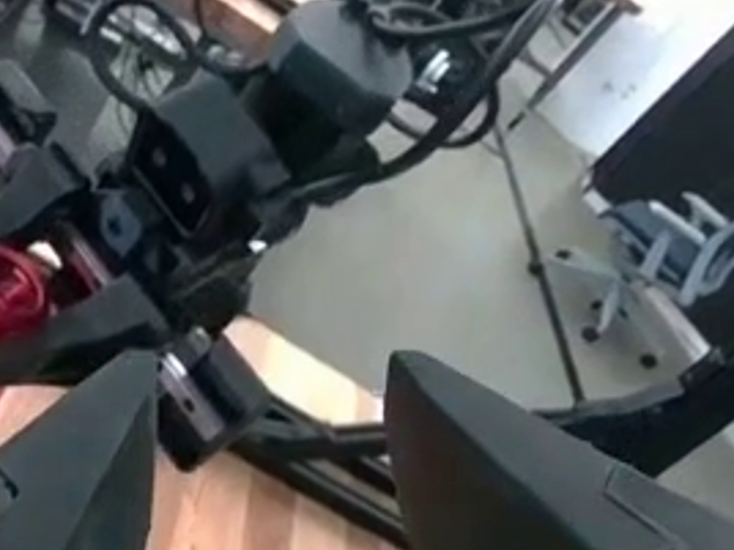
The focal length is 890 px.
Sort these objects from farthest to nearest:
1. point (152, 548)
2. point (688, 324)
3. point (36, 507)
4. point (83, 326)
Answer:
1. point (688, 324)
2. point (152, 548)
3. point (83, 326)
4. point (36, 507)

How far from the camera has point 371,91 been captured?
0.36m

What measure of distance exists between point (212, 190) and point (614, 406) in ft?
1.62

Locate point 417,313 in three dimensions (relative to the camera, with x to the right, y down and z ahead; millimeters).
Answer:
(169, 136, 3320)

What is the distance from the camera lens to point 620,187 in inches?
206.63

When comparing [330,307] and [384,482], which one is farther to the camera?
[330,307]

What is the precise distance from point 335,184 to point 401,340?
2688mm

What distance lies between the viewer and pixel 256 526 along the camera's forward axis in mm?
700

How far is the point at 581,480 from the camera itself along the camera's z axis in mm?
77

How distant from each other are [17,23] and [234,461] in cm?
206.0

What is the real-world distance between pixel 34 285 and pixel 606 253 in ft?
16.48

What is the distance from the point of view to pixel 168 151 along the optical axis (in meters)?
0.33

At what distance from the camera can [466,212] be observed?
4417 millimetres

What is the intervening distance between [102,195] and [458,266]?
356.5 centimetres

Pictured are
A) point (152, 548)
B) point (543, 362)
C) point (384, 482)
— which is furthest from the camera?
point (543, 362)

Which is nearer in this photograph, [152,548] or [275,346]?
[152,548]

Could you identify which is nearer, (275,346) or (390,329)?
(275,346)

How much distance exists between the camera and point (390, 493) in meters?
0.82

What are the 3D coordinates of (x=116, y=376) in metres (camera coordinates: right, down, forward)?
(-0.027, 0.011, 0.092)

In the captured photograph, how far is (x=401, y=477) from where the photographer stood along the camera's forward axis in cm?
10.2

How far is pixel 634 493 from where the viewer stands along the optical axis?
0.07 m

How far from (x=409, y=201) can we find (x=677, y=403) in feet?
11.02

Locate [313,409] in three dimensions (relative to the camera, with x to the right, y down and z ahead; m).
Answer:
(-0.053, 0.126, 0.846)
